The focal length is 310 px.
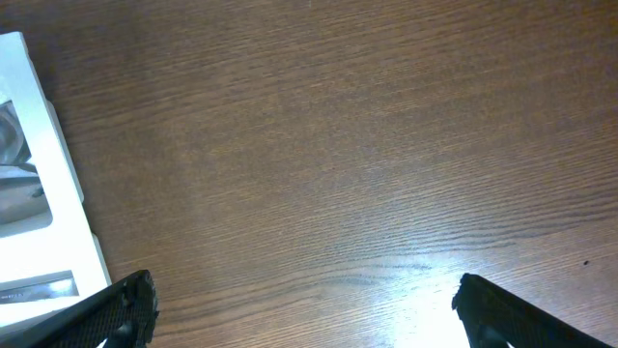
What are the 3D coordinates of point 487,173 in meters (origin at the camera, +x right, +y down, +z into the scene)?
(0.150, 0.001, 0.259)

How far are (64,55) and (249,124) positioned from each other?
0.505ft

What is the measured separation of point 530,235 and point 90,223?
367 millimetres

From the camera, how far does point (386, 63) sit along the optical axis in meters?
0.250

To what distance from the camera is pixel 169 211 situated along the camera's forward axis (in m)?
0.254

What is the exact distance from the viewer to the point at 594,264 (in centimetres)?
26.7

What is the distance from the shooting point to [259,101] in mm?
250

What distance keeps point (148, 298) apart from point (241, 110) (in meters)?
0.181

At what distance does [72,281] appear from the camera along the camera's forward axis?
0.238 metres

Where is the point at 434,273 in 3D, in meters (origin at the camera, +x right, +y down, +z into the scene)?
(0.108, 0.085, 0.264)

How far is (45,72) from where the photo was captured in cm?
24.4

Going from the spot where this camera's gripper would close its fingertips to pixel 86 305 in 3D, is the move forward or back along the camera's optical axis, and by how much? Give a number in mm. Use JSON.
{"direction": "back", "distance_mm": 26}

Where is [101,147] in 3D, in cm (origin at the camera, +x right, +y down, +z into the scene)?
(-16.4, -2.0, 24.9)

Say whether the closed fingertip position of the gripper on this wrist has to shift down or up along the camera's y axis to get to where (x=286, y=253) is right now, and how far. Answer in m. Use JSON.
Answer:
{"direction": "down", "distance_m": 0.032}

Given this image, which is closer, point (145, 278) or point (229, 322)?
point (145, 278)

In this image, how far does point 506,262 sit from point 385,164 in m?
0.135

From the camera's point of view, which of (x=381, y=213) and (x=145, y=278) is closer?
(x=145, y=278)

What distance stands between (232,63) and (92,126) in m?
0.122

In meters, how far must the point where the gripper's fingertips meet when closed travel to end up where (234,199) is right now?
0.171

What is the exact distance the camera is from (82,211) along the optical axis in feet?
0.695

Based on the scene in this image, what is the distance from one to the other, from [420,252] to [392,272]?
2.9cm

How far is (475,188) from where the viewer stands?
0.260m

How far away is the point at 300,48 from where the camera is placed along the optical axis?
24.8cm

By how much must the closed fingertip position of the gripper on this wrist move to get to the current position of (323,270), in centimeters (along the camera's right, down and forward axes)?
(1.5, 4.6, 16.6)

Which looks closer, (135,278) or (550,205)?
(135,278)
